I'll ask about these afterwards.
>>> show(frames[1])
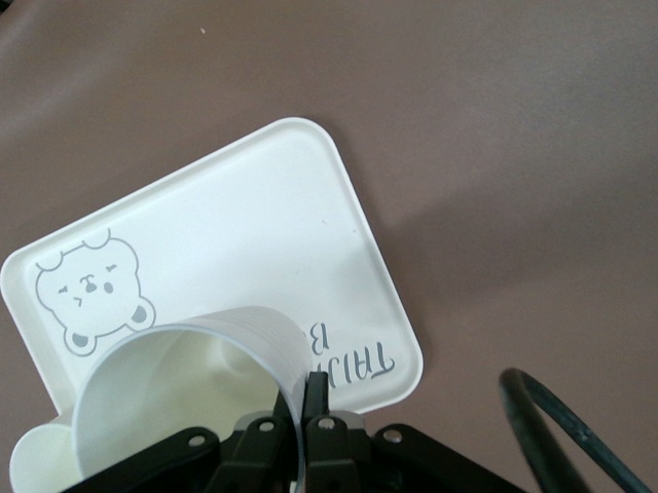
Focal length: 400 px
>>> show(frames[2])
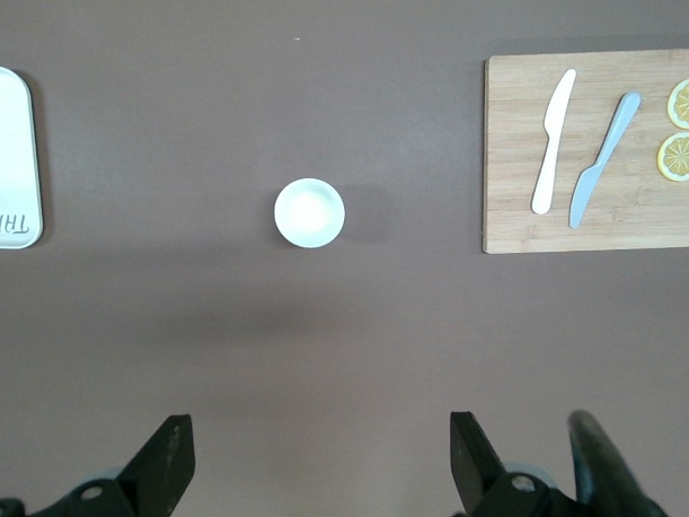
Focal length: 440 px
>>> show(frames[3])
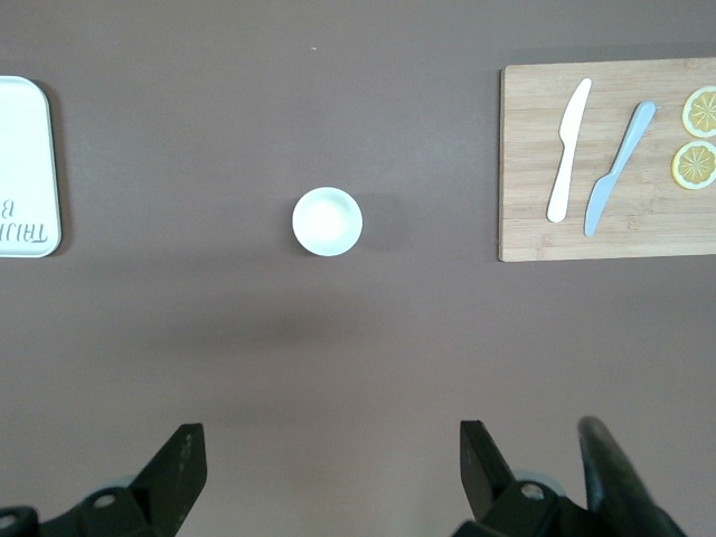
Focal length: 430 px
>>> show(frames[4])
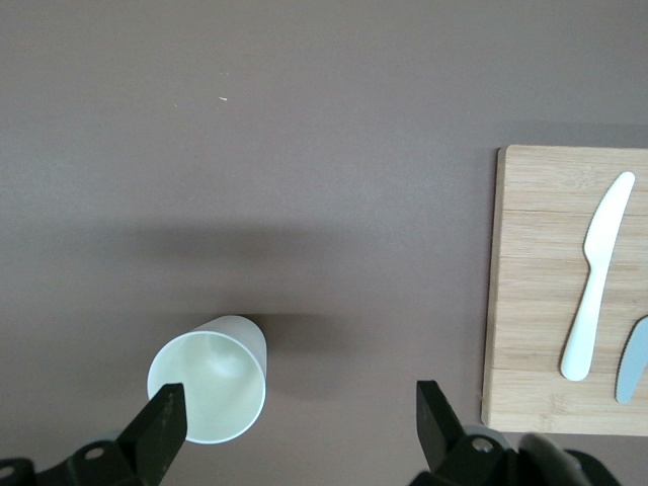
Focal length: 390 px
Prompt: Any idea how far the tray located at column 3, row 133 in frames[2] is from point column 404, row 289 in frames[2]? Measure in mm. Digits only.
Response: 540

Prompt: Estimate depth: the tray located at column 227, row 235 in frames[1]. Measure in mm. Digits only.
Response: 308

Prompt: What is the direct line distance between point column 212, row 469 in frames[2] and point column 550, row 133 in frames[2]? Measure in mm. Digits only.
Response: 635

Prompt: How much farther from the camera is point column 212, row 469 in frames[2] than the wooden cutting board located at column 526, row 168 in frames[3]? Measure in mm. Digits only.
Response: 82

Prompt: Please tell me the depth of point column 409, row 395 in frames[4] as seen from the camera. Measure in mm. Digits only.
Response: 336

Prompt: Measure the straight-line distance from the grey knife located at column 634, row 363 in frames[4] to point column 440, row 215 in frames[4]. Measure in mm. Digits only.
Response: 201

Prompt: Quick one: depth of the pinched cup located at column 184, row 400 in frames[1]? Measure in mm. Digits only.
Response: 185

